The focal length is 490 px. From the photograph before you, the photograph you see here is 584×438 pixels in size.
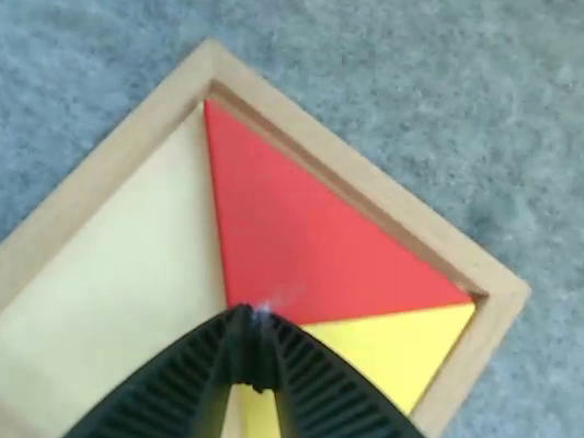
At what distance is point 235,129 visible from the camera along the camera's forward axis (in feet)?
0.475

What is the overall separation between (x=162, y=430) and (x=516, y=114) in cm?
14.7

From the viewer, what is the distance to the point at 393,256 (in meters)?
0.141

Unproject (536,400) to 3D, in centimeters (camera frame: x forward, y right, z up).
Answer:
(14.6, 7.2, -5.3)

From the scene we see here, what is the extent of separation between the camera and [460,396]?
5.28 inches

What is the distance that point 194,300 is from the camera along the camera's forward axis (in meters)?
0.136

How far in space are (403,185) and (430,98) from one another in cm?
3.2

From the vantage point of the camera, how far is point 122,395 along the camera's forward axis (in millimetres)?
88

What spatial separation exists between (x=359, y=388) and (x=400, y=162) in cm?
8.3

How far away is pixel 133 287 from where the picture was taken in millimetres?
134

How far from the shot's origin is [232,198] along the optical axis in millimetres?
137

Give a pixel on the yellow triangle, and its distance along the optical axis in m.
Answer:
(393, 347), 0.133 m

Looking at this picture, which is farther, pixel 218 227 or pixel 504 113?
pixel 504 113

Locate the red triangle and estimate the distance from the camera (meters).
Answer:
(304,238), 0.137 meters

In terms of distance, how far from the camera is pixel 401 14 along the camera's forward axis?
0.170m

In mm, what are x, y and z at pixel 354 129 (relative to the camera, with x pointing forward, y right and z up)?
(157, 20, 28)

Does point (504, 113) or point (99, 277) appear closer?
point (99, 277)

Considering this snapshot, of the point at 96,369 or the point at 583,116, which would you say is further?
the point at 583,116
